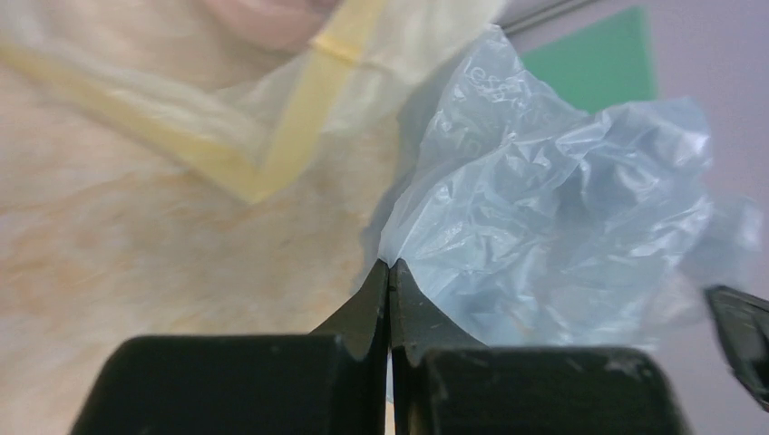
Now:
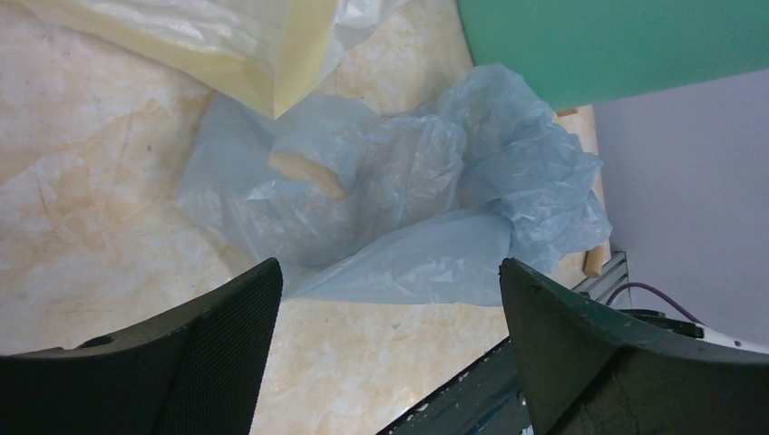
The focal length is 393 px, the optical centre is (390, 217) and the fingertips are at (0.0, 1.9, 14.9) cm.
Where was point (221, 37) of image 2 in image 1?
[216, 128]
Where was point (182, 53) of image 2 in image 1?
[177, 137]
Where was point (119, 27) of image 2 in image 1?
[130, 111]
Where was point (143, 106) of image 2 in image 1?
[121, 177]
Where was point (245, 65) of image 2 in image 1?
[232, 155]
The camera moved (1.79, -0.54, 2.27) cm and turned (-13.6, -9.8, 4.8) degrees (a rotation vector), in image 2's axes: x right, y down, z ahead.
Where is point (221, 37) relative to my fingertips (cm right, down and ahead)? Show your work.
Same point in image 1: (216, 128)
Lens distortion: small
Corrected for the turn = (216, 128) rotated by (13.6, 9.8, -4.8) degrees = (271, 44)
Parallax in x = 271 - 221 = 50 px
Pixels from centre = 271 - 390 = -119 px
Depth = (focal length * move right - pixels from centre * move ahead) / parallax = (393 * 1.79 - (-119) * 2.27) / 50 = (703.47 - (-270.13)) / 50 = 973.6 / 50 = 19.5 cm
Right of the camera = (x - centre x) * depth / focal length = (221 - 390) * 19.5 / 393 = -8.4 cm
Down from the camera = (y - centre y) * depth / focal length = (37 - 217) * 19.5 / 393 = -8.9 cm
From the fingertips = (right, down, depth) - fingertips = (-8.4, -8.9, 19.5) - (0.0, 1.9, 14.9) = (-8.4, -10.8, 4.6) cm
Is that point where the fingertips would close? no
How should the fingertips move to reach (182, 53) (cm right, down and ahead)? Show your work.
Same point in image 1: (177, 137)
Lens distortion: small
Corrected for the turn = (177, 137) rotated by (13.6, 9.8, -4.8) degrees = (236, 59)
Parallax in x = 236 - 182 = 54 px
Pixels from centre = 236 - 390 = -154 px
Depth = (focal length * move right - pixels from centre * move ahead) / parallax = (393 * 1.79 - (-154) * 2.27) / 54 = (703.47 - (-349.58)) / 54 = 1053.05 / 54 = 19.5 cm
Right of the camera: about -10.5 cm
Down from the camera: about -8.2 cm
From the fingertips = (right, down, depth) - fingertips = (-10.5, -8.2, 19.5) - (0.0, 1.9, 14.9) = (-10.5, -10.1, 4.6) cm
Is that point where the fingertips would close? no
